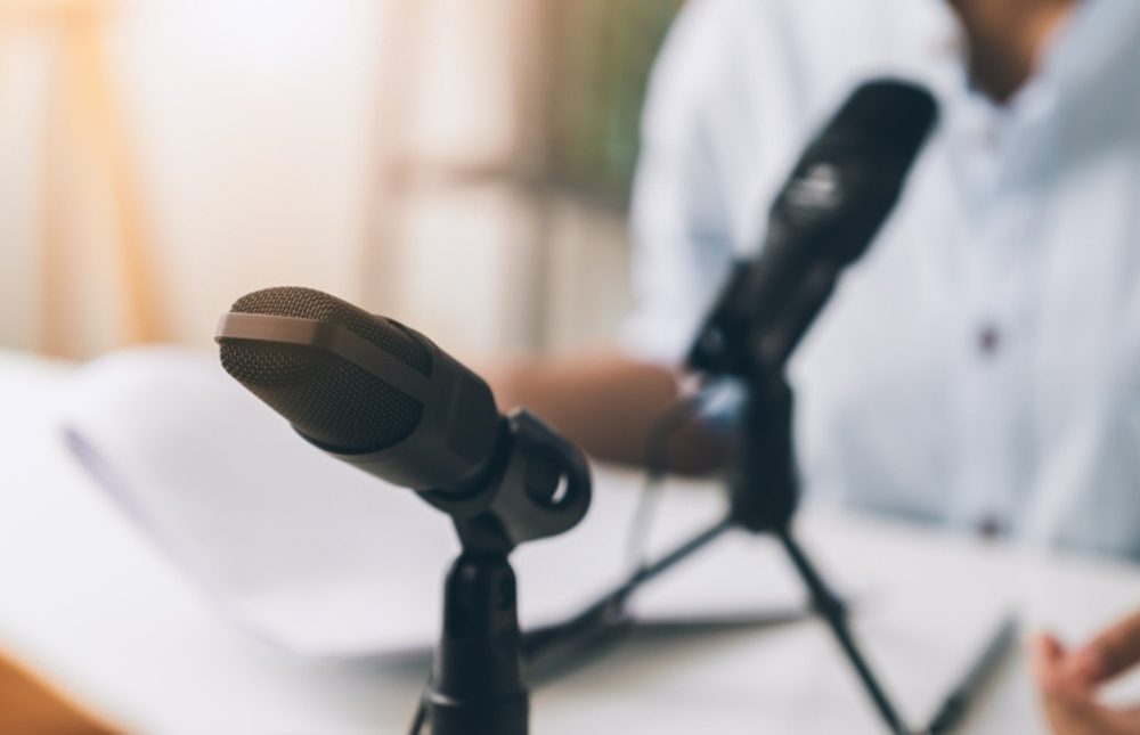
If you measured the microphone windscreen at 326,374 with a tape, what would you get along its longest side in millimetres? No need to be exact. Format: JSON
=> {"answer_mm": 57}
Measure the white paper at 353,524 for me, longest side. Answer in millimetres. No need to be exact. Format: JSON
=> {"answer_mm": 322}
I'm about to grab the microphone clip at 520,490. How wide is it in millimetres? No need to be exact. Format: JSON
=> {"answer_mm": 36}
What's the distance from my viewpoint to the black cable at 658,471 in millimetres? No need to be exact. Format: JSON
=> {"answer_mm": 632}
